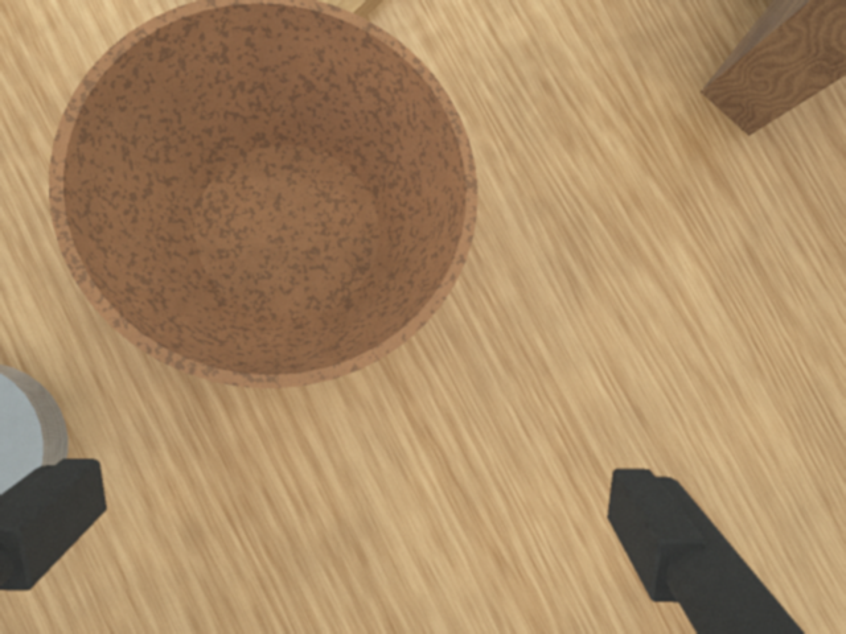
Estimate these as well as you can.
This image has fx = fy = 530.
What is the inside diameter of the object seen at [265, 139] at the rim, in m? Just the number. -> 0.133
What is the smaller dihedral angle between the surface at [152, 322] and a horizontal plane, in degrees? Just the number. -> 72
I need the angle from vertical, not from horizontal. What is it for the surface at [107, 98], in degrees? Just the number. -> 11
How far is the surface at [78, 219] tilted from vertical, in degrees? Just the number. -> 10
